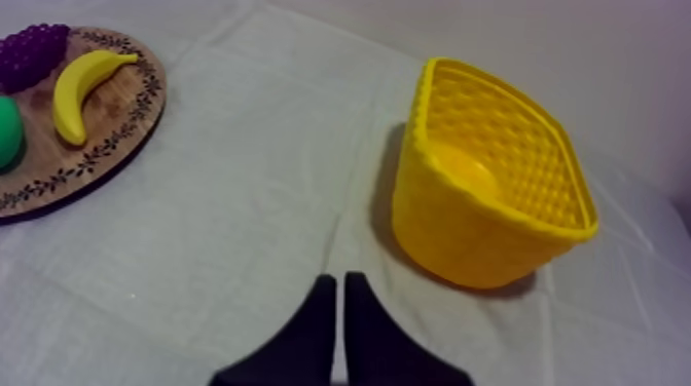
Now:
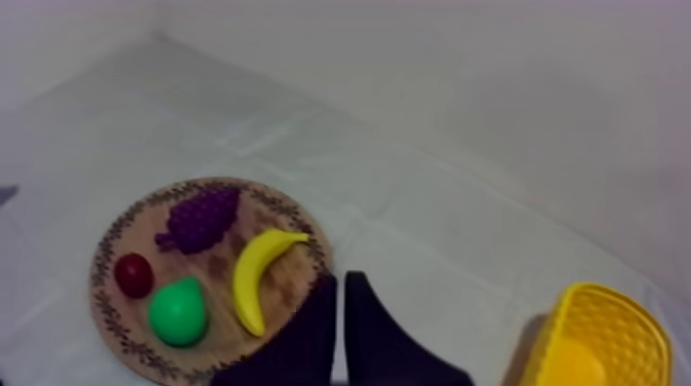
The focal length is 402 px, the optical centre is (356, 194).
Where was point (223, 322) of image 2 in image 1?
[42, 143]
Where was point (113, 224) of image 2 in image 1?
out of view
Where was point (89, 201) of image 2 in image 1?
out of view
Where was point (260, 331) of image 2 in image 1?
[81, 138]
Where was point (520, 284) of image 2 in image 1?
[377, 94]
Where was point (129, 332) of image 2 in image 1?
out of view
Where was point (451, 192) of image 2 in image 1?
[292, 25]
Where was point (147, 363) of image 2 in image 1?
out of view
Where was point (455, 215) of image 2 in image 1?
[296, 41]
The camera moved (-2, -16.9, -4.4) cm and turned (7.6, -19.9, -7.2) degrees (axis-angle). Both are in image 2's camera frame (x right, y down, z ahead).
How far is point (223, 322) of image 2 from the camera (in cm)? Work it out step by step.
Match in image 1: (42, 143)
Lens distortion: too large to triangulate
Depth by eye ≈ 39.7 cm
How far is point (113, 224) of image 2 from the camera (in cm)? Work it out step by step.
Match in image 1: out of view, so can't triangulate
Depth by eye ≈ 46.6 cm
